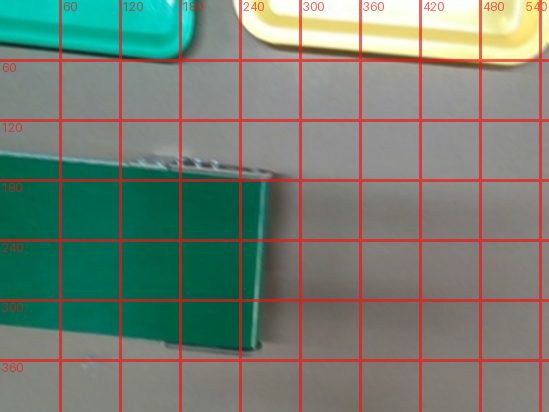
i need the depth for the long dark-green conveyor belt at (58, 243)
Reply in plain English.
About 49.8 cm.

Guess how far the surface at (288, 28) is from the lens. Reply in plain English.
Roughly 48.3 cm.

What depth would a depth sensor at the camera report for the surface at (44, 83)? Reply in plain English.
Roughly 54.6 cm from the viewpoint.

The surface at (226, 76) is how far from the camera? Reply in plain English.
52.0 cm.

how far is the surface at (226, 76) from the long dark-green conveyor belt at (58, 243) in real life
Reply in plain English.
Roughly 20.2 cm in a straight line.

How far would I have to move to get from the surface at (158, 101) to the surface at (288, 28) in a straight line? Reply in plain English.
Best guess: 13.6 cm.

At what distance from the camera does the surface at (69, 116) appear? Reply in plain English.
It's about 54.9 cm away.

